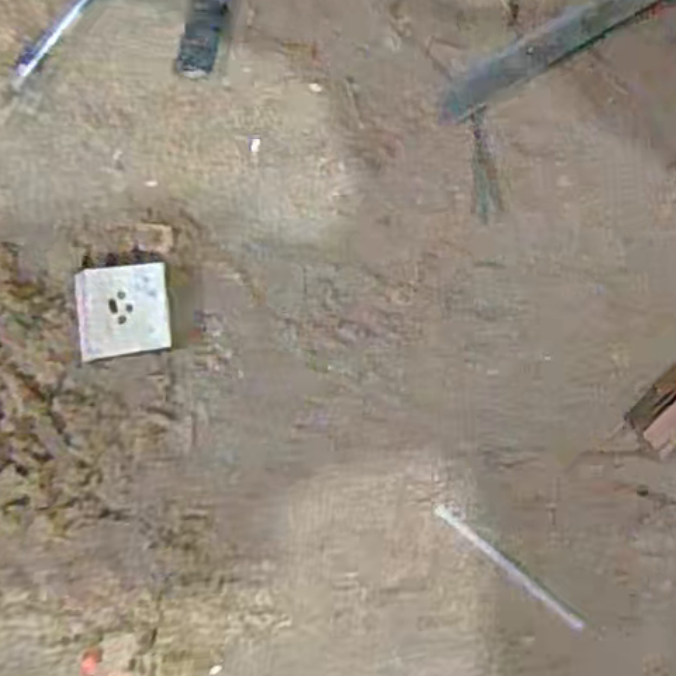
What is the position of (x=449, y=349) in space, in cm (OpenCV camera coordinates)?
(6.5, 0.5, 48.1)

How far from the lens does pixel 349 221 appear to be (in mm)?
506

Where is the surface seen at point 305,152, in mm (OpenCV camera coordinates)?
(-18, -115, 520)

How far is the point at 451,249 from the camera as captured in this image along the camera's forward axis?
0.488 meters

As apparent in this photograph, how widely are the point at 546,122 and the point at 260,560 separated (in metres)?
0.293

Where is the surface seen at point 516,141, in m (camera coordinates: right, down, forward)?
(0.107, -0.119, 0.489)

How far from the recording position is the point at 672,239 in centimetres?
46.2

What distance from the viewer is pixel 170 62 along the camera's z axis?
1.784ft

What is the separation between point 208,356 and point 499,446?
0.567ft

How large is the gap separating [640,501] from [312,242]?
0.238 metres

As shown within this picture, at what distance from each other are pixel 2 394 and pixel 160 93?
0.195 metres

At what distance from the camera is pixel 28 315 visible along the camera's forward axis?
53.2 cm

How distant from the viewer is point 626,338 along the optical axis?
46.0 cm

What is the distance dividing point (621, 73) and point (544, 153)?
7.1cm

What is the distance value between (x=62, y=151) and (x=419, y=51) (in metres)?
0.224

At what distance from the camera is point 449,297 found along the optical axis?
1.587 ft

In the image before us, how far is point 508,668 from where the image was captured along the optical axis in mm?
455

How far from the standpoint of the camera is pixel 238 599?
0.485 metres
